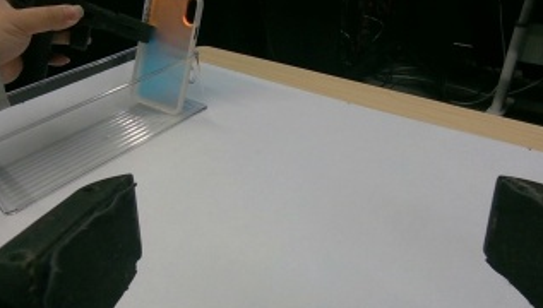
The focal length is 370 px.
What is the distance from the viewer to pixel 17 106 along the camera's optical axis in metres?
0.544

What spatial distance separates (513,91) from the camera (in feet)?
5.161

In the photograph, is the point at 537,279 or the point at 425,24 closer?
the point at 537,279

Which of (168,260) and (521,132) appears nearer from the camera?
(168,260)

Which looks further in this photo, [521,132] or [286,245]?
[521,132]

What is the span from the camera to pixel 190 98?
0.514 metres

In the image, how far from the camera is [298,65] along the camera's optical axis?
171.1 centimetres

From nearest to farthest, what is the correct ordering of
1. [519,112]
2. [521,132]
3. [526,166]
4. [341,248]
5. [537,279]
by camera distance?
[537,279]
[341,248]
[526,166]
[521,132]
[519,112]

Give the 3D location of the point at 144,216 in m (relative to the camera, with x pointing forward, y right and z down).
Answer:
(0.329, -0.112, 0.055)

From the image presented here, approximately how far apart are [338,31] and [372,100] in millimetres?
1210

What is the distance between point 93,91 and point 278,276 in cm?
44.1

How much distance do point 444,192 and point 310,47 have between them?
4.726 ft

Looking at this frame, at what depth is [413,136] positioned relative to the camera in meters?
0.392

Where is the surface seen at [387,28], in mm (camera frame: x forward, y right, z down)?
(1939, 606, -654)

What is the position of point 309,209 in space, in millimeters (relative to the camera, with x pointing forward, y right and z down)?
(316, 32, 48)

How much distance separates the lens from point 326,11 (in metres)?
1.578

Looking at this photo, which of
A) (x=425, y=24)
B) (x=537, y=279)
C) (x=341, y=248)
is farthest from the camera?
(x=425, y=24)

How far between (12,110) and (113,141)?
0.702ft

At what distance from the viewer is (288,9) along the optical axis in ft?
5.184

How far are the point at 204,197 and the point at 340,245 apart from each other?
133 mm

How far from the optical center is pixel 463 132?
1.273 ft

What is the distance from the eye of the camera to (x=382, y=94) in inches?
20.43

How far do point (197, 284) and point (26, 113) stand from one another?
413mm
